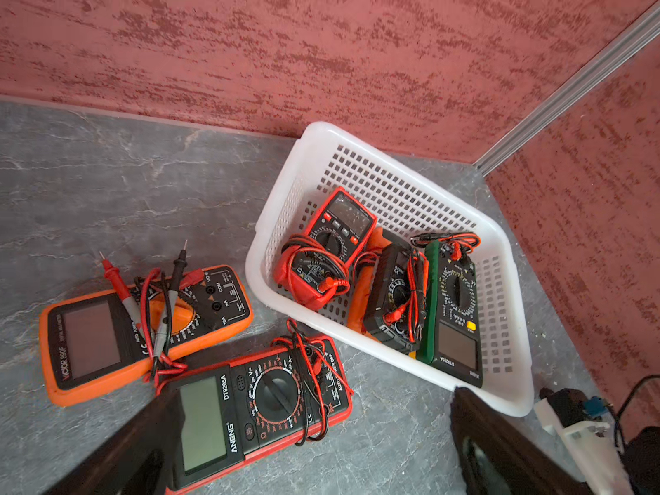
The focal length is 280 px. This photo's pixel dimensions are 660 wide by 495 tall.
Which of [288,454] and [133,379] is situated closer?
[133,379]

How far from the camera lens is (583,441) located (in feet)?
0.986

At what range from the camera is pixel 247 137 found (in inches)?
17.86

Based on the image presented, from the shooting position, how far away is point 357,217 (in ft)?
1.326

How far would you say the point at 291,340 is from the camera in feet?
1.002

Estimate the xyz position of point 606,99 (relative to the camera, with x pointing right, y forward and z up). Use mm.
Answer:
(544, 580, 274)

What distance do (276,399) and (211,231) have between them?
207mm

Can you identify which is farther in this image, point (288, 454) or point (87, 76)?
point (87, 76)

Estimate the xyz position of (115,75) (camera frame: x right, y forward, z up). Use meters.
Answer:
(-0.288, 0.354, 0.216)

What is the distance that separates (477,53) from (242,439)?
61.9 cm

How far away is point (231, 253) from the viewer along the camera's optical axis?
35.6 centimetres

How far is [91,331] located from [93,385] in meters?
0.042

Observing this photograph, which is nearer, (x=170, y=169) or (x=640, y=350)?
(x=170, y=169)

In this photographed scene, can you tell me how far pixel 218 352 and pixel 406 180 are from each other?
0.332 m

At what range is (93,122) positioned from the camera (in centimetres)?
35.0

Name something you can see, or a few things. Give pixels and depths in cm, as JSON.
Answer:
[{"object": "white perforated basket", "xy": [307, 141], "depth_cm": 35.2}, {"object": "red multimeter", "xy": [260, 411], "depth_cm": 26.5}]

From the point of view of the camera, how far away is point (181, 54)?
0.356 m

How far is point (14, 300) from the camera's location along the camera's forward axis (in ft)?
0.797
